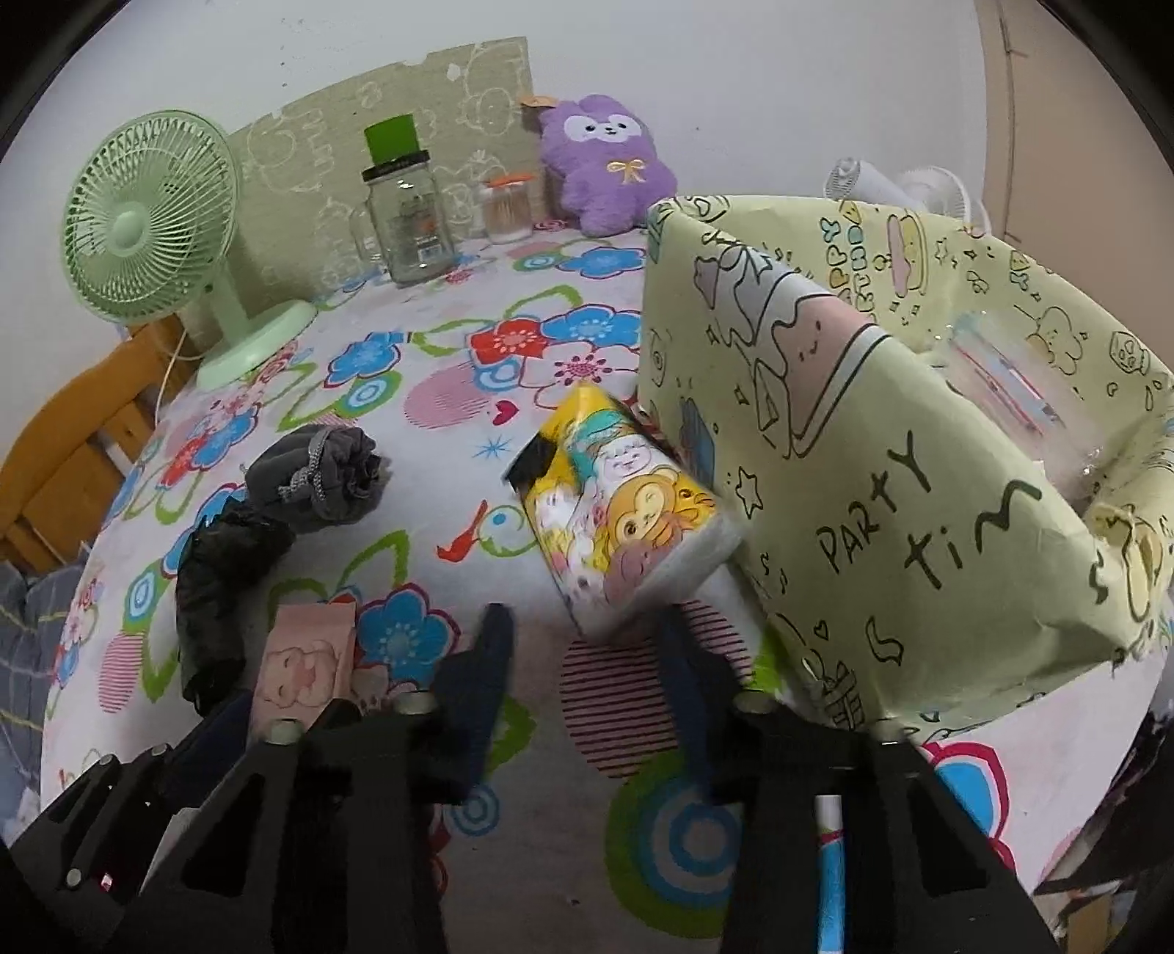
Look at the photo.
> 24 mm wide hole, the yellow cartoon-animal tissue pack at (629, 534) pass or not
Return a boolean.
false
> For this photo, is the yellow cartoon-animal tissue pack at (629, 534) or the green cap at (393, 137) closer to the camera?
the yellow cartoon-animal tissue pack
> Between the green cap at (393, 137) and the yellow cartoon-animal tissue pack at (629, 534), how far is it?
0.447 m
